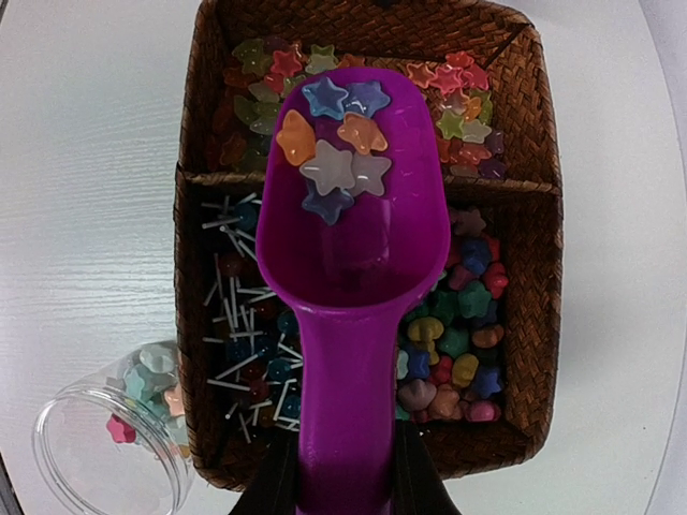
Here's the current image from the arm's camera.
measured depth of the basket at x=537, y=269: 0.19 m
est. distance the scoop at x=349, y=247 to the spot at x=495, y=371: 0.15 m
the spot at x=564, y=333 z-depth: 0.25 m
